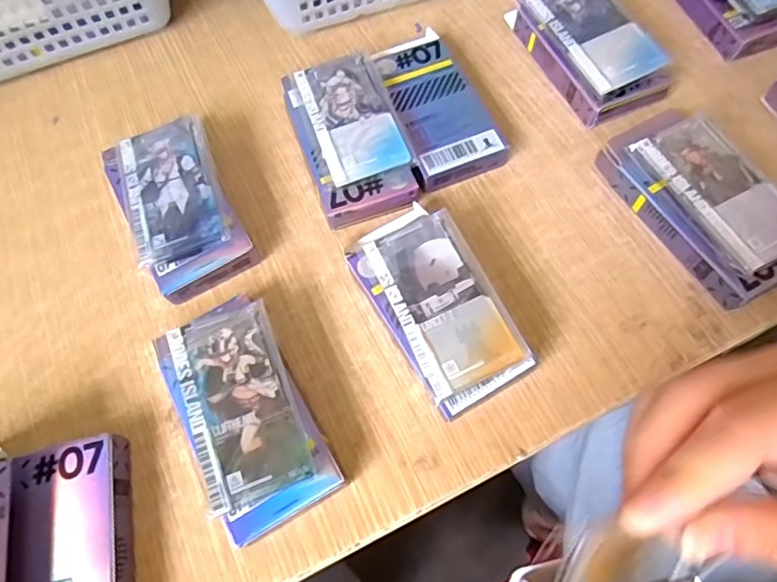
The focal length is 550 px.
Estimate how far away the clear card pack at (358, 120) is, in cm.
36.4
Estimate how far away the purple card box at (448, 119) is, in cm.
38.6
